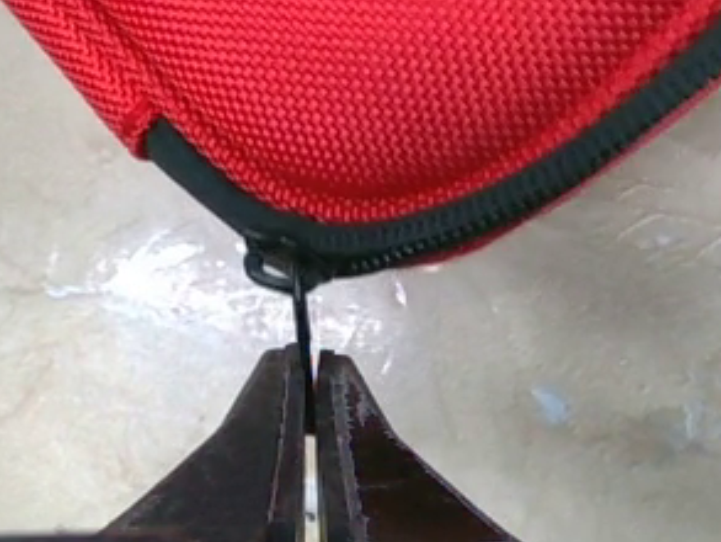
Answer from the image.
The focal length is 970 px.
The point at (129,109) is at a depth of 12.8 centimeters.
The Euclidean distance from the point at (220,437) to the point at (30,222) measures 16.2 centimeters.
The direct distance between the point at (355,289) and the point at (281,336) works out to 2.2 centimeters.
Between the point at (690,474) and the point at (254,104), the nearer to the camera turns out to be the point at (254,104).
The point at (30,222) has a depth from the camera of 24.9 centimeters.
